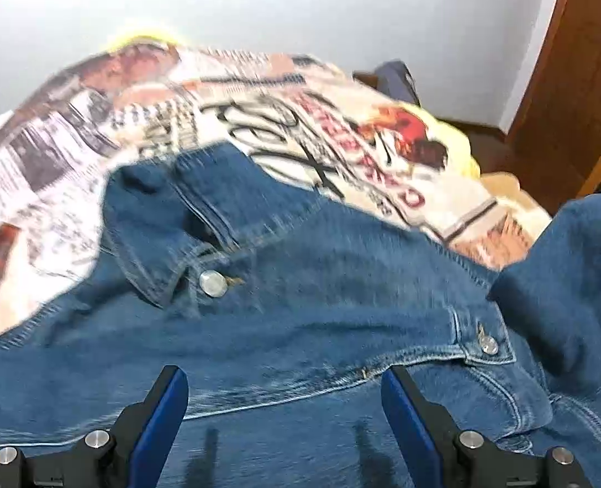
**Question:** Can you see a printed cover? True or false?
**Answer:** true

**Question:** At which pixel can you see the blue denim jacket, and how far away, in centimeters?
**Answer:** (295, 316), 22.5 centimetres

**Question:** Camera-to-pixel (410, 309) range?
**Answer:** 23.5 centimetres

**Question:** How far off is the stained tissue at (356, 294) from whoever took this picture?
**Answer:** I don't see any stained tissue in this image.

